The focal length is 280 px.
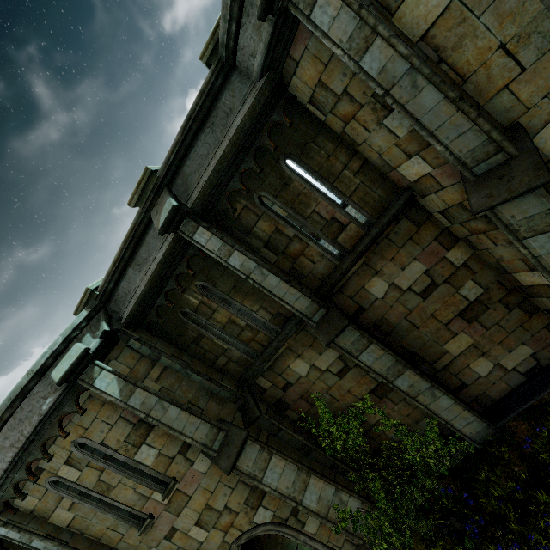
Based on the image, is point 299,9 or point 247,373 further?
point 247,373

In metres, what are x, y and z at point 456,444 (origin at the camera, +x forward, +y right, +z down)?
(7.41, 4.90, 4.58)

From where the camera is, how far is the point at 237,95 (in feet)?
17.6

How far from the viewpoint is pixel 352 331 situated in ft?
21.5

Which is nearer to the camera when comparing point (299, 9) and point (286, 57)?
point (299, 9)

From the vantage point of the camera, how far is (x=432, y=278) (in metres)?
6.49

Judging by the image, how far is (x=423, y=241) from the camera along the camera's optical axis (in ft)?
20.5

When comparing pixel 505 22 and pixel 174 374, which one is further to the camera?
pixel 174 374

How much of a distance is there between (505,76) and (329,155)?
2882mm

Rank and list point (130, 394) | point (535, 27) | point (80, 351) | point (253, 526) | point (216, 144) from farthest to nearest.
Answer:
point (253, 526), point (130, 394), point (80, 351), point (216, 144), point (535, 27)

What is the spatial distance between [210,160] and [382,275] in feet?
15.4

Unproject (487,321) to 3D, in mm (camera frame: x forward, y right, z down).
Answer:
(6660, 5151, 1134)

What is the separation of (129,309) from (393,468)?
8669 mm

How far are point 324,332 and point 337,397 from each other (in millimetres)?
2553

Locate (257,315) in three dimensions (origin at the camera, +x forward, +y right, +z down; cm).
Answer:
(727, -47, 108)

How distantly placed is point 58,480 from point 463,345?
10.4 metres

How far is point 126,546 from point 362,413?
6955mm

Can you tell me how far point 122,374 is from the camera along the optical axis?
6.72 m

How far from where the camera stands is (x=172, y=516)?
691 centimetres

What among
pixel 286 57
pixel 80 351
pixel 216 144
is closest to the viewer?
pixel 286 57

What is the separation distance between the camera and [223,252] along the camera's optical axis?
6.23m

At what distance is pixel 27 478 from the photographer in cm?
624

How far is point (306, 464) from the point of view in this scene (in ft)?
26.0
